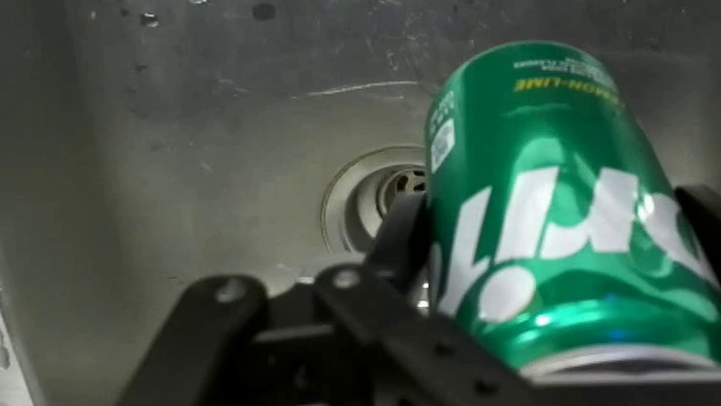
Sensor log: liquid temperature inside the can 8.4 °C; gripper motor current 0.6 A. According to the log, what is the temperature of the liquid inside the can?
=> 8.4 °C
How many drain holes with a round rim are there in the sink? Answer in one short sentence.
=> There is one drain in the sink.
Point column 536, row 155 or the basin at column 231, row 144: which one is nearer the camera?
=> point column 536, row 155
The can at column 558, row 162 or point column 123, row 288, farther from camera?
=> point column 123, row 288
How far does the can at column 558, row 162 sit from the basin at column 231, row 144?
=> 31.5 cm
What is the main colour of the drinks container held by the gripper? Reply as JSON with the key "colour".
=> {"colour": "green"}
What's the distance between point column 491, row 192 and point column 570, row 75?
=> 4.2 cm
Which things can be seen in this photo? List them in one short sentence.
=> A soda can, a black gripper and a metal sink with a drain are in view.
